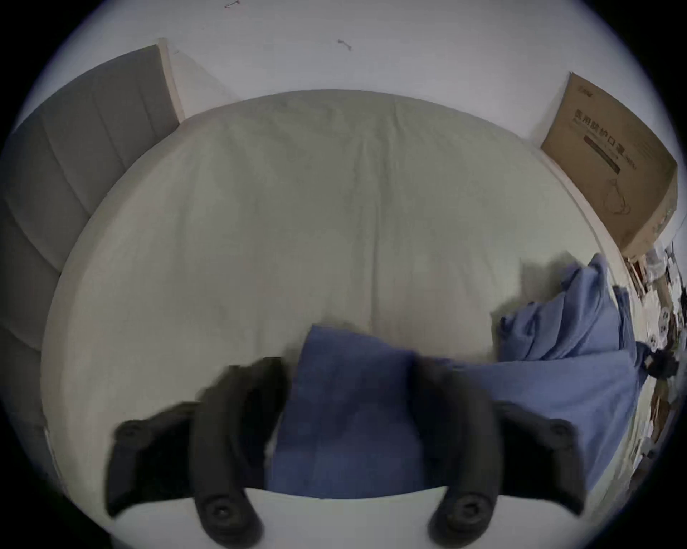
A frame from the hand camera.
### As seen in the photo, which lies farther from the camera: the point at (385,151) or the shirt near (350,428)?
the point at (385,151)

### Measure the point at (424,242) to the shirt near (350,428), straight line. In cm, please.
12.9 centimetres

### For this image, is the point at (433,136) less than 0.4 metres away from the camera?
yes

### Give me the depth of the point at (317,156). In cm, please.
19.7 centimetres

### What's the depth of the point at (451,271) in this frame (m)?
0.129 metres

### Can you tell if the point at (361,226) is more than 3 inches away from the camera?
yes

